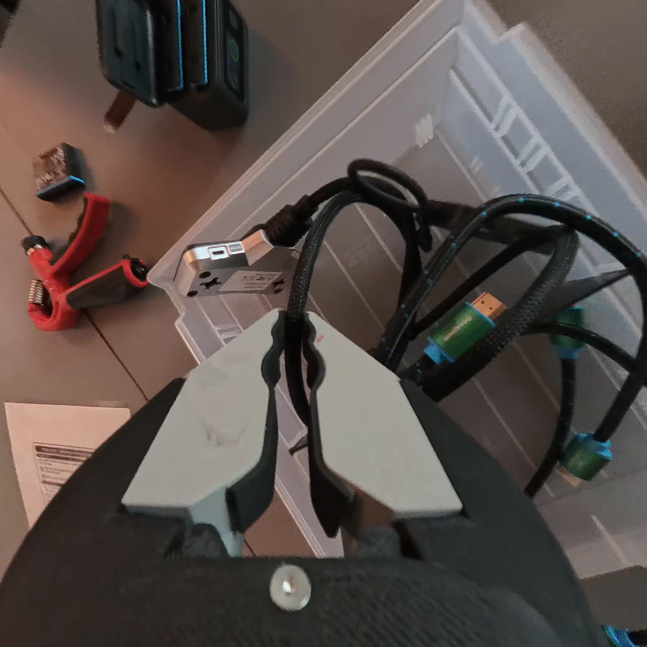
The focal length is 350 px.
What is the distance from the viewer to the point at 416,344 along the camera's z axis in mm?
263

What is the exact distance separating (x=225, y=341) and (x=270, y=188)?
4.02 inches

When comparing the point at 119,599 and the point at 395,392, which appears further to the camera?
the point at 395,392

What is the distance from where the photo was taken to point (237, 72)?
266mm

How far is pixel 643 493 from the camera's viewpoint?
22.4 cm

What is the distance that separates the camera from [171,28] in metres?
0.24

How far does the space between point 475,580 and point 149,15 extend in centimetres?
35.5

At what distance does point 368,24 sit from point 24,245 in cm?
37.9

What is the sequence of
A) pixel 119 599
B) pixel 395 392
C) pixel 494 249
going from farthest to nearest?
pixel 494 249 → pixel 395 392 → pixel 119 599

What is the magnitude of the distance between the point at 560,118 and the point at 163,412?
0.18 m

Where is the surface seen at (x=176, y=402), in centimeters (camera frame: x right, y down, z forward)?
(-3.7, 2.0, 8.3)

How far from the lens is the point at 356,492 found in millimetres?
66

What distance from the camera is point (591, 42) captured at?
23.0 cm

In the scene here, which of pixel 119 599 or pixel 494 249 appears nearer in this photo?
pixel 119 599

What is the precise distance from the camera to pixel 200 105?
256mm

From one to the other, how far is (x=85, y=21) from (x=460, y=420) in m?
0.48

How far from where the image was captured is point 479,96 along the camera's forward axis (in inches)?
7.63

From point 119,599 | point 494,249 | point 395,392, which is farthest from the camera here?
point 494,249

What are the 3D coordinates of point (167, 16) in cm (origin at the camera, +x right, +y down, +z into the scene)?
(-10.8, -20.8, 24.3)

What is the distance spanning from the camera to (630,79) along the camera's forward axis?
8.90 inches

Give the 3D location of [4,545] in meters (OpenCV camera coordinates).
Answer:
(-0.471, 0.329, 0.447)

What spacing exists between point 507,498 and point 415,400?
2.9cm
